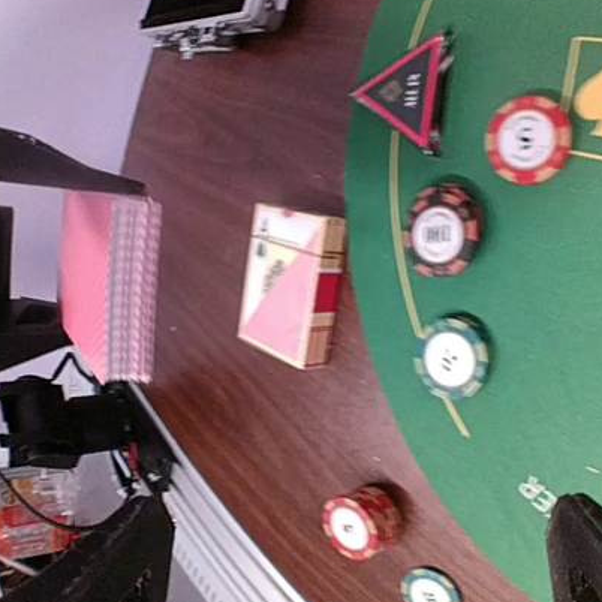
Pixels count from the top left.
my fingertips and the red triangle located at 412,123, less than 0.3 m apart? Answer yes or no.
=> yes
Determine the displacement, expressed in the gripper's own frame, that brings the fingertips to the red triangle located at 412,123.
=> right 0.029 m; up 0.050 m; forward 0.197 m
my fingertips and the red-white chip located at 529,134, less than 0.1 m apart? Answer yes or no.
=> no
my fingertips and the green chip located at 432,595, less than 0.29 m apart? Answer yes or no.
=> yes
